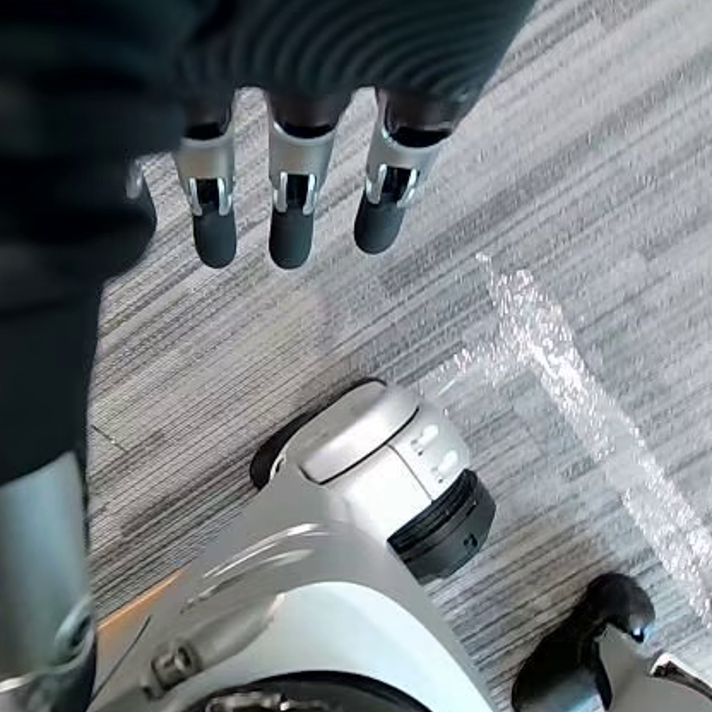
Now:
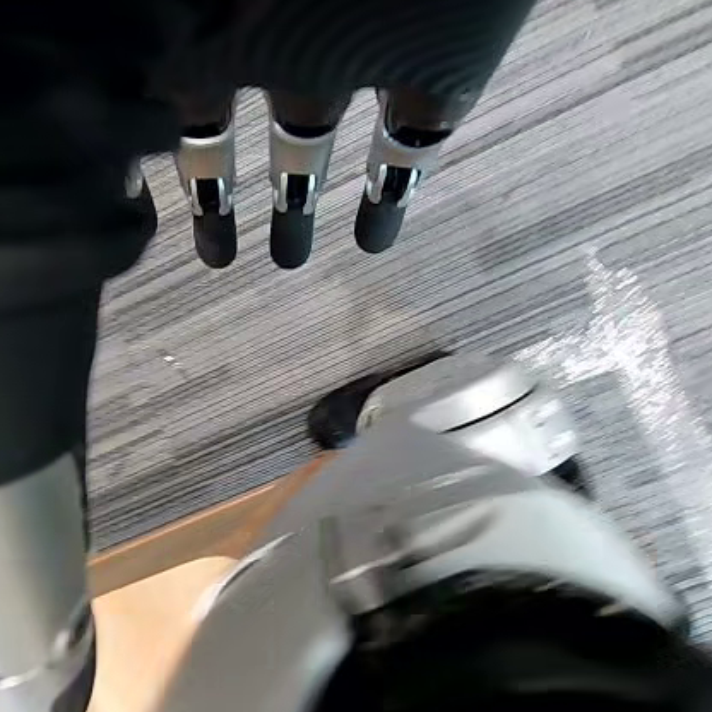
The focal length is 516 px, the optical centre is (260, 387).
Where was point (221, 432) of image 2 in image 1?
[165, 498]
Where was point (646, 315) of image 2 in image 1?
[548, 311]
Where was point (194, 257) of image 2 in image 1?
[107, 328]
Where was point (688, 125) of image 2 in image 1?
[552, 126]
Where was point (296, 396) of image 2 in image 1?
[235, 447]
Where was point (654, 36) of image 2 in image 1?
hidden
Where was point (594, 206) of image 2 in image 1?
[480, 216]
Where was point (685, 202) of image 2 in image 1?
[563, 198]
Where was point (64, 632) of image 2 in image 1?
on the gripper
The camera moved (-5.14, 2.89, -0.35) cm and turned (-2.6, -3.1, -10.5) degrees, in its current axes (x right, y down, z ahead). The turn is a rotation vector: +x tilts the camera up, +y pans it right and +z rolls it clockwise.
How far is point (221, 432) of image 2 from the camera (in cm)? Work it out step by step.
Same point in image 1: (165, 498)
Lens distortion: small
With the camera's turn undone = (165, 498) rotated by (2.6, 3.1, 10.5) degrees = (178, 457)
Disparity in x = 178 − 221 = -43 px
Pixels from centre = 178 − 260 = -82 px
Depth = (focal length × move right − pixels from centre × move ahead) / disparity = (516 × (-5.14) − (-82) × (-0.35)) / (-43) = (-2652.24 − 28.7) / (-43) = -2680.94 / (-43) = 62.3 cm
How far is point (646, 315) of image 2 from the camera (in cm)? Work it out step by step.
Same point in image 1: (548, 311)
Lens distortion: small
With the camera's turn undone = (548, 311) rotated by (2.6, 3.1, 10.5) degrees = (599, 343)
Disparity in x = 599 − 646 = -47 px
Pixels from centre = 599 − 260 = 339 px
Depth = (focal length × move right − pixels from centre × move ahead) / disparity = (516 × (-5.14) − 339 × (-0.35)) / (-47) = (-2652.24 − (-118.65)) / (-47) = -2533.59 / (-47) = 53.9 cm
